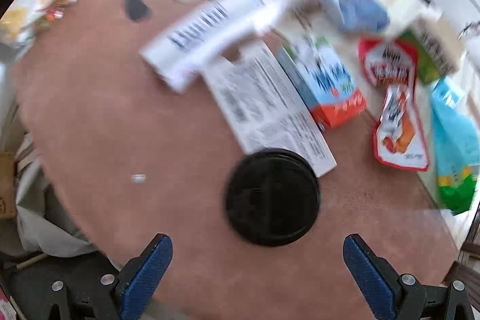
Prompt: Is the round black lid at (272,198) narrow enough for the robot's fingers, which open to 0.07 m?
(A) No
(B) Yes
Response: A

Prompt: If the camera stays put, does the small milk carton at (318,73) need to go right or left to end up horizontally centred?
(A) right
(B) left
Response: B

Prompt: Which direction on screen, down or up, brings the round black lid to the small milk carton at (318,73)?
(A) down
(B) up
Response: B

